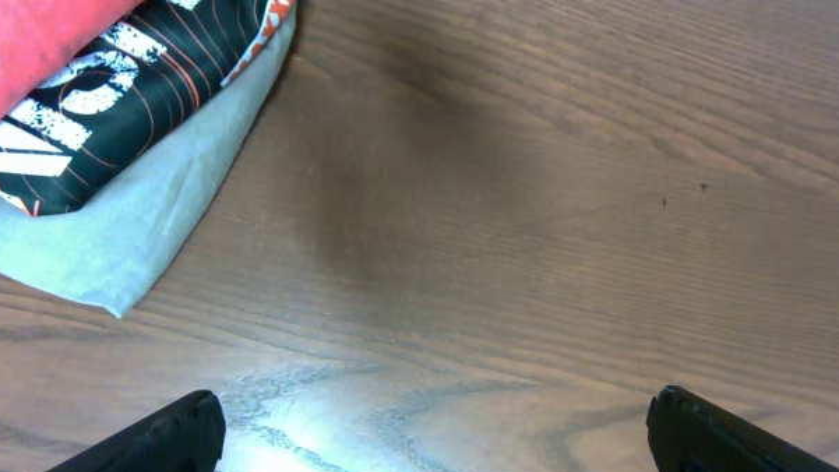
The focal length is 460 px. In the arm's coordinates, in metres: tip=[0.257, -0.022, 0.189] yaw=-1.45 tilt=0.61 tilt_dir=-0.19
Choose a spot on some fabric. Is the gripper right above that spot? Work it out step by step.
Fabric: pixel (137, 81)
Where the gripper would land: (369, 341)
Offset right in the image ≈ -0.122 m
Offset up in the image ≈ 0.130 m
Image right, in the arm's axes = (cos(yaw), sin(yaw)) = (cos(-1.45), sin(-1.45)) = (0.121, -0.993)
Image up, in the arm's axes = (-sin(yaw), cos(yaw)) = (0.993, 0.121)
Move = offset right · image right + offset up · image up = -0.122 · (0.121, -0.993) + 0.130 · (0.993, 0.121) = (0.114, 0.137) m
New position = tip + move = (0.257, -0.022) + (0.114, 0.137) = (0.371, 0.115) m
Distance to move = √(0.114² + 0.137²) = 0.178 m
Lined up (within 0.02 m)? 0.178 ≥ 0.02, so no
